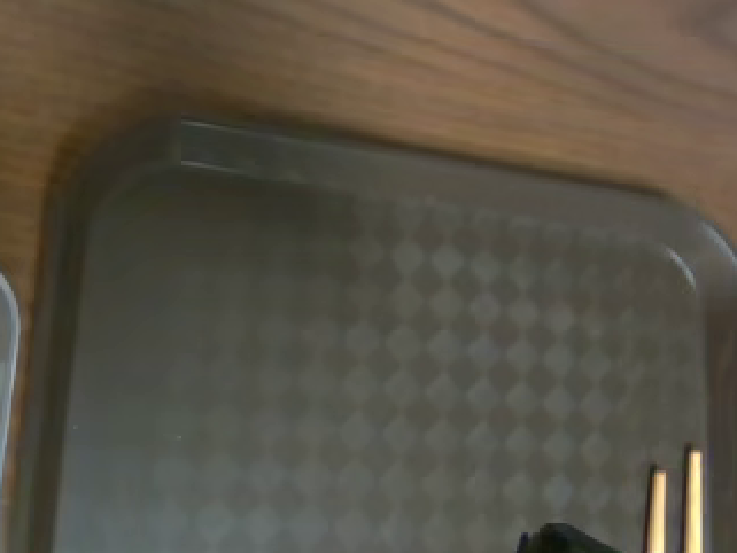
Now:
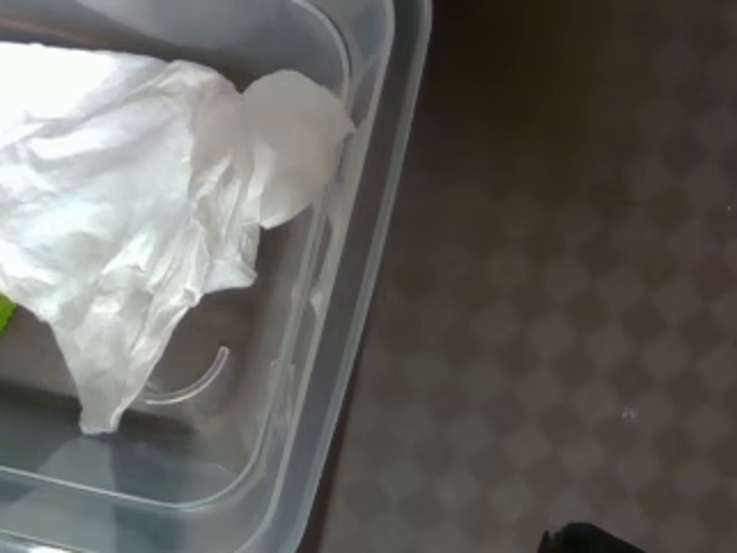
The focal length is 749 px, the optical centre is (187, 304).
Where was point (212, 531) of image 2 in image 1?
out of view
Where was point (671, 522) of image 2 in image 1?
out of view
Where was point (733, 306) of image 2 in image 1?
[350, 475]
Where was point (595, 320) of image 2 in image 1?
[247, 502]
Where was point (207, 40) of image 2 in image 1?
out of view
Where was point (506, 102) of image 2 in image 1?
[152, 327]
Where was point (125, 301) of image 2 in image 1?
out of view
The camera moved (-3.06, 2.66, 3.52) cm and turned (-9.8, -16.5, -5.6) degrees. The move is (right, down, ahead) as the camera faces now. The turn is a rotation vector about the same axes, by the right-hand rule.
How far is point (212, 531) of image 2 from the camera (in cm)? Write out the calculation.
Match in image 1: out of view, so can't triangulate
Depth ≈ 15.3 cm
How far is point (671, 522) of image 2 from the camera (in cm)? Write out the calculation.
Match in image 1: out of view, so can't triangulate
Depth ≈ 22.7 cm
